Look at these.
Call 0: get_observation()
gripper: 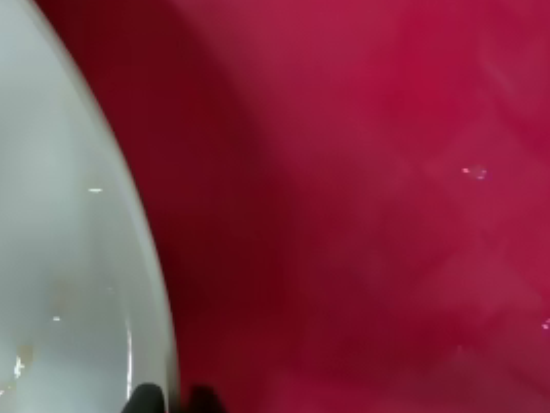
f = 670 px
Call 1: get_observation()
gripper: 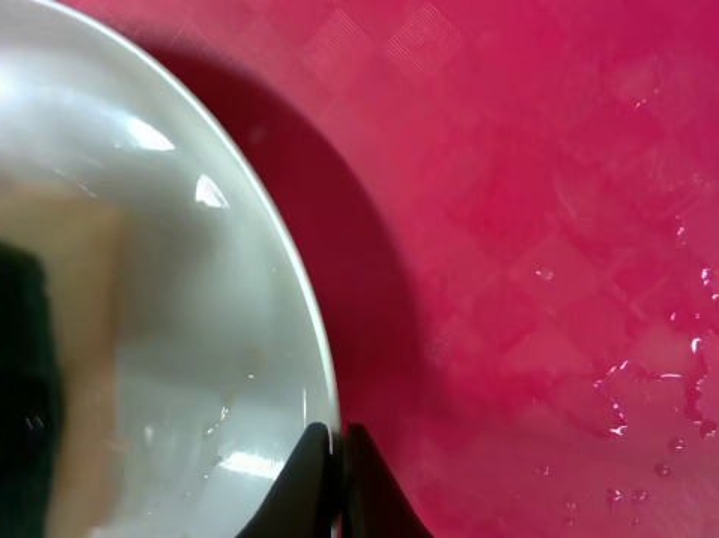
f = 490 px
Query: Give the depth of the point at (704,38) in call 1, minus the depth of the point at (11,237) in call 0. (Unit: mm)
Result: -22 mm.
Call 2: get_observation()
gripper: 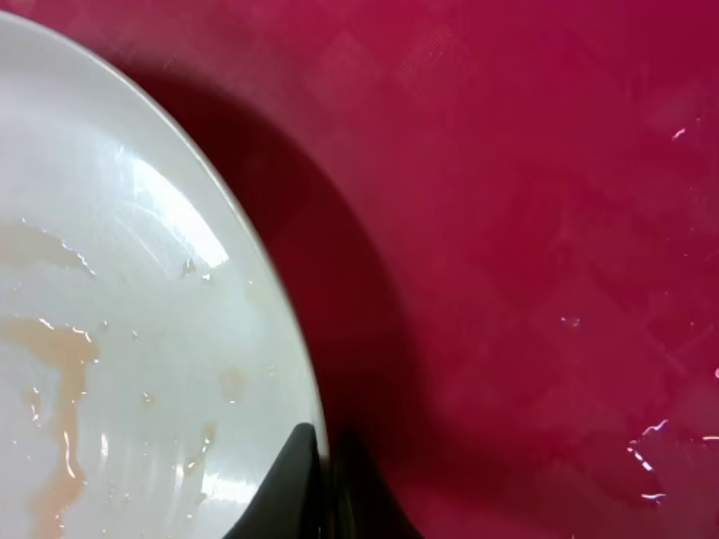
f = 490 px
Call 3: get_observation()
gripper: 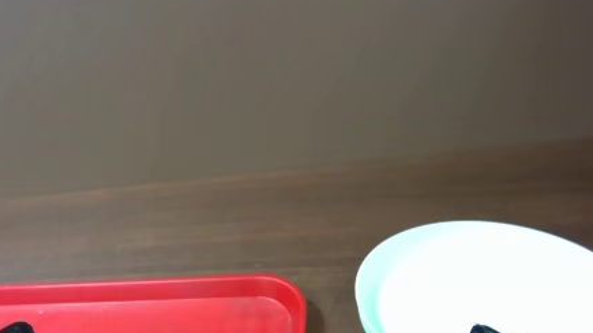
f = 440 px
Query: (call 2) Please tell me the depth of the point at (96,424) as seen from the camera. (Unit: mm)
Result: 116 mm.
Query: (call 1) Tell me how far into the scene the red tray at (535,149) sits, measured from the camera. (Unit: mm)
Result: 94 mm.
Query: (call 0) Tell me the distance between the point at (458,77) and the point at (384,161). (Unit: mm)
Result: 15 mm.
